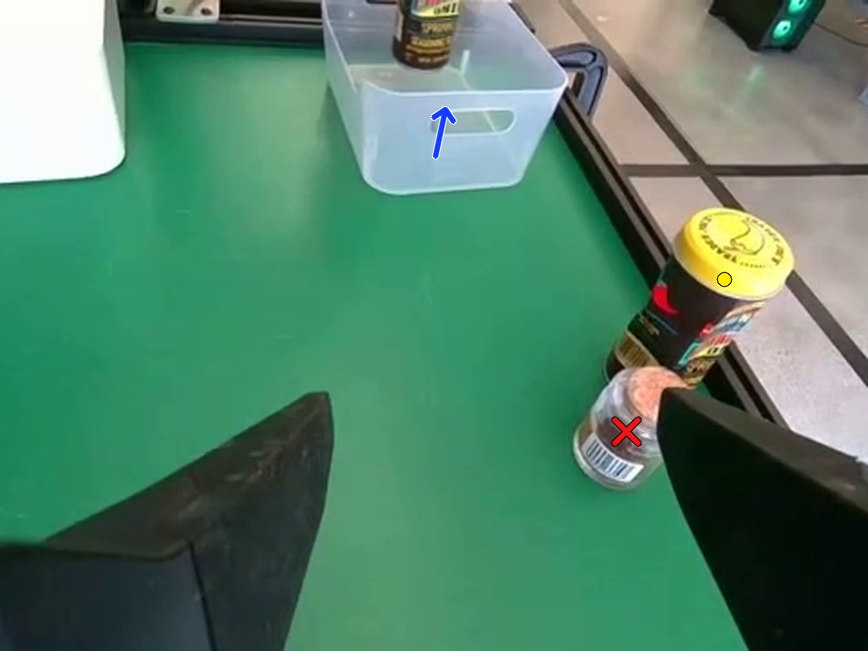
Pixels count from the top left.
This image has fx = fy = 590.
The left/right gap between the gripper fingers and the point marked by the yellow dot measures 4.4 in right.
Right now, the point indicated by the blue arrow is 11.7 in from the gripper tips.
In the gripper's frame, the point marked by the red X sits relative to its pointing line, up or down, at 3.2 in down.
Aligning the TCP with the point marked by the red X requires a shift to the right.
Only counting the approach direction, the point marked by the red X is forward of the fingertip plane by 5.2 in.
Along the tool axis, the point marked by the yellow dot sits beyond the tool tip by 5.7 in.
